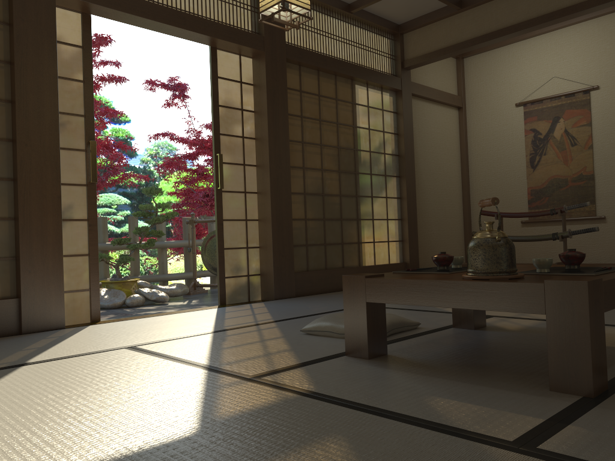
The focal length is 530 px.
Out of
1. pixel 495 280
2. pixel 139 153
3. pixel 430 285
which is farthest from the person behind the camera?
pixel 139 153

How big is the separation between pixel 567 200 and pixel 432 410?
5470 mm

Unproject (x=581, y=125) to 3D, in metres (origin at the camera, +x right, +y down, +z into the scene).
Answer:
(3.14, -1.20, 6.10)

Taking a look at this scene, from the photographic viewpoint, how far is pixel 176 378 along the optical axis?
6.66ft

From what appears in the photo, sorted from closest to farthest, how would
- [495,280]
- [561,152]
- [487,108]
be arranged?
[495,280] → [561,152] → [487,108]

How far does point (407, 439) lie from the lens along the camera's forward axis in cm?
133

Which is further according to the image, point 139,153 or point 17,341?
point 139,153

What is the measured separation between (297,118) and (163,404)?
3.83 meters

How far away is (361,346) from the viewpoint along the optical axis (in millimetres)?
2245

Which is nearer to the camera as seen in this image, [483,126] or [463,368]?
[463,368]

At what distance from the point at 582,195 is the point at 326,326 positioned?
459cm

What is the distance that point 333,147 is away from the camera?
5471 mm

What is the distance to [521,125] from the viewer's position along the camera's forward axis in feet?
21.7

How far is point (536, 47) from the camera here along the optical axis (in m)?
6.48

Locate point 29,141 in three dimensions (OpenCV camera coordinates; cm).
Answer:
(-177, -57, 338)

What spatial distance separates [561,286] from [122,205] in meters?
9.75

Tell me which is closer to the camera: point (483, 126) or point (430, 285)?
point (430, 285)

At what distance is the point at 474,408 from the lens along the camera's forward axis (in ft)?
5.05

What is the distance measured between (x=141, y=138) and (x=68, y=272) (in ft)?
24.2

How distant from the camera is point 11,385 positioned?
6.63ft

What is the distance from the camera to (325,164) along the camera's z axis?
17.6 feet

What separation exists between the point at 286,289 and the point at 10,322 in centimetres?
224

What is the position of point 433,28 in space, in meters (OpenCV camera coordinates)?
(1.41, -2.26, 5.95)
